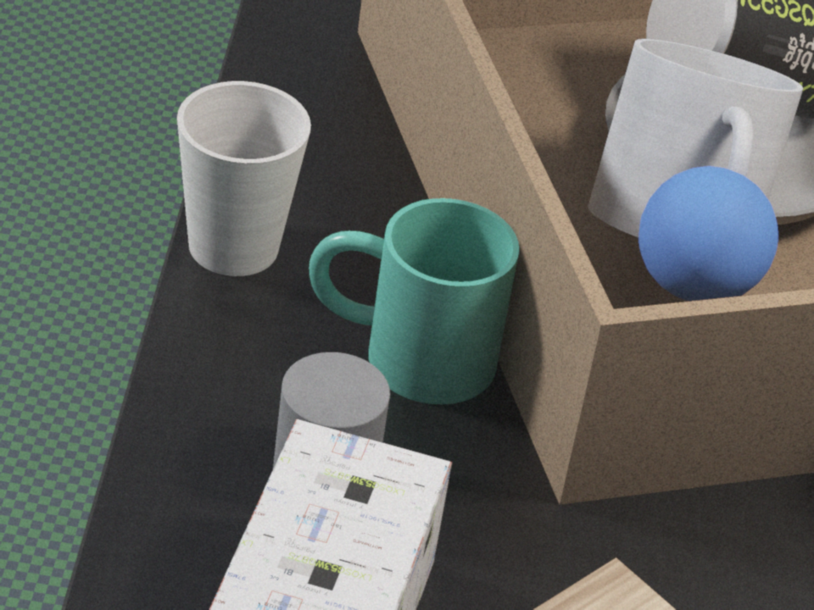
**Question:** Please report the distance between the lens and the cup at (239, 190).
**Answer:** 116.9 centimeters

**Question:** Please report the distance between the lens and the ball at (708, 234).
**Answer:** 107.0 centimeters

**Question:** Please report the distance between the lens and the mug at (689, 125).
**Answer:** 115.4 centimeters

**Question:** Please report the distance between the lens and the surface at (517, 100).
**Answer:** 136.1 centimeters

